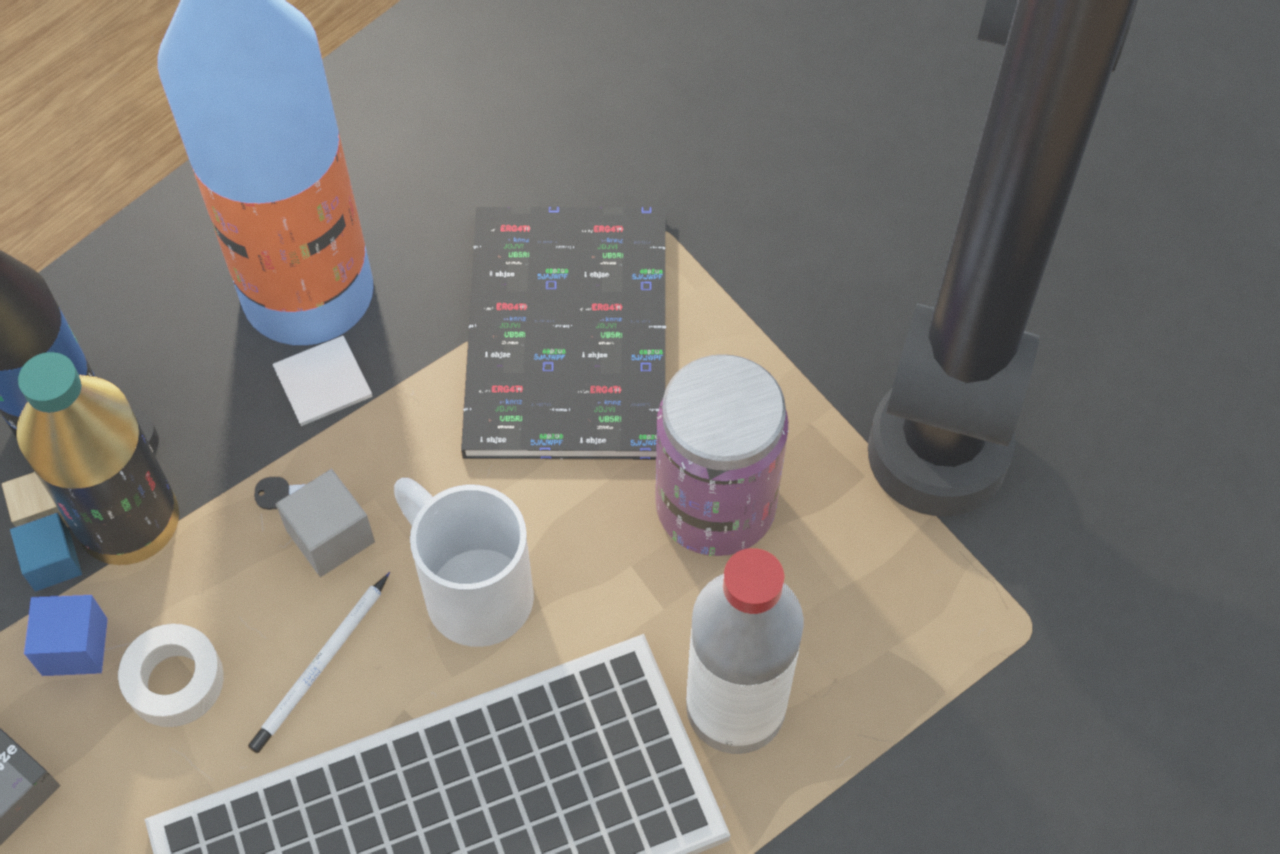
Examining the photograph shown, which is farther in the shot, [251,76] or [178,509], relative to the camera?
[178,509]

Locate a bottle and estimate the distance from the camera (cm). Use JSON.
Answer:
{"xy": [743, 654], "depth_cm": 89.7}

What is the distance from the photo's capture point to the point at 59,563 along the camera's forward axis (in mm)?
1049

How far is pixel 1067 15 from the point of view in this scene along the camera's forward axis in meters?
0.79

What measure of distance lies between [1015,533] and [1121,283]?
20.6 cm

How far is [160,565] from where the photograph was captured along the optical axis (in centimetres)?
107.4

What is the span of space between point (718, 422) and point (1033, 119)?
0.25 metres

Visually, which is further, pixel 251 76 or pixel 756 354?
pixel 756 354

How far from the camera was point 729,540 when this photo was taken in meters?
1.05

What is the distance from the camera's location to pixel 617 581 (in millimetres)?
1069

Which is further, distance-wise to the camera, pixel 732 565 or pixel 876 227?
pixel 876 227

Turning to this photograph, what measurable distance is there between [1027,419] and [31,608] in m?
0.62

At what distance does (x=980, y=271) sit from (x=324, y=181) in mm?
384

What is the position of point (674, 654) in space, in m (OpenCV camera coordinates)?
(0.021, 0.135, 1.046)

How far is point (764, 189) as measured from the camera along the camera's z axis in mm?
1214

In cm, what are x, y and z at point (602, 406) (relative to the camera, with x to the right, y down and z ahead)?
(-2.4, -1.3, 111.5)

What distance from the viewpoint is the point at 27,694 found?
1.03 metres

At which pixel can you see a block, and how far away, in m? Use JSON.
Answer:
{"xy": [66, 635], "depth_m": 1.014}

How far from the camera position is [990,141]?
87.2cm
